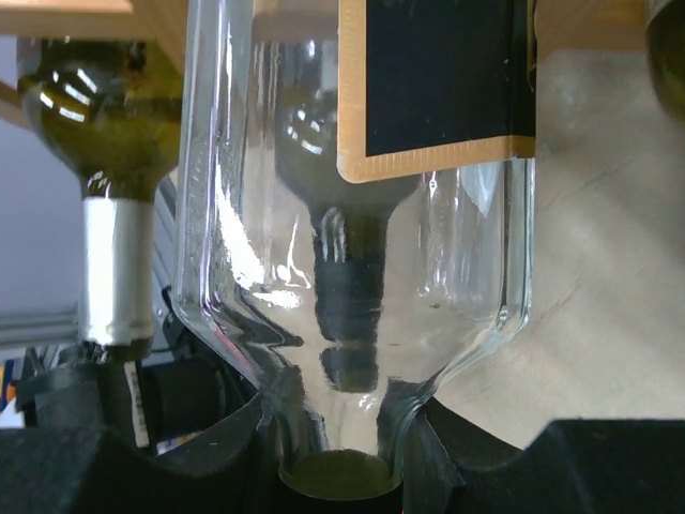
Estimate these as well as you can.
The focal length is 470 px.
Based on this photo, what's the distance between the surface at (529, 20) and the matt black label near (436, 75) (m)? Answer in JSON.
Answer: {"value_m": 0.020}
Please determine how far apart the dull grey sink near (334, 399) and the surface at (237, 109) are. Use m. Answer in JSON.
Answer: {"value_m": null}
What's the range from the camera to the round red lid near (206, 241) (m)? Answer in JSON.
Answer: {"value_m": null}
Give a pixel on the silver foil capsule, and its distance along the optical axis in m. Answer in JSON.
Answer: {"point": [118, 269], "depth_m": 0.196}
